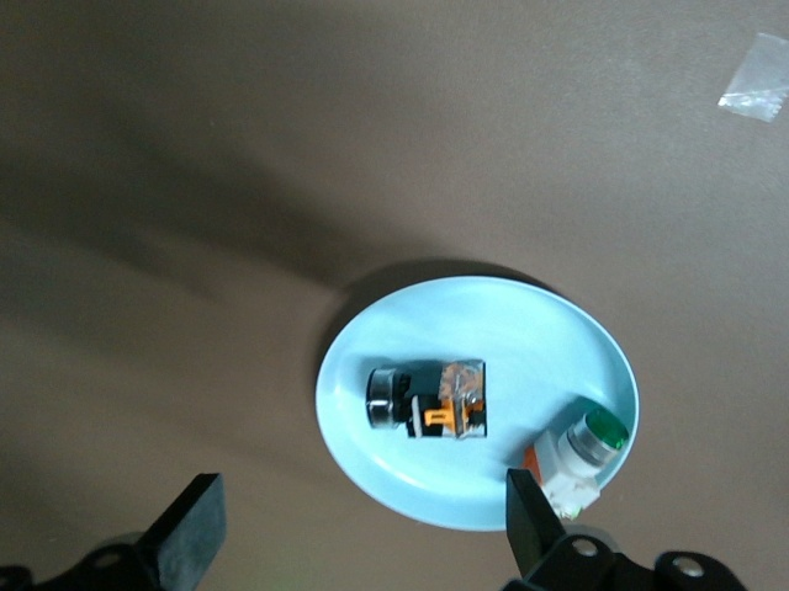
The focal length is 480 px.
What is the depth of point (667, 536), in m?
0.32
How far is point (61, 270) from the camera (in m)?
0.29
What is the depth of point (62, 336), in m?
0.31
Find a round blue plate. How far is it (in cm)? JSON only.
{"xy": [555, 362], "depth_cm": 27.1}
